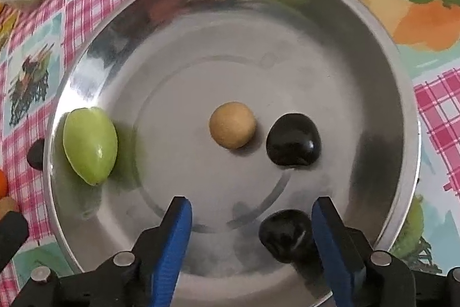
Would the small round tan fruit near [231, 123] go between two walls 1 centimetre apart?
nope
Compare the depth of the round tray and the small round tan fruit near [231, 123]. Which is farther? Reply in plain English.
I think the round tray.
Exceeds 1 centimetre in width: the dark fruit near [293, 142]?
yep
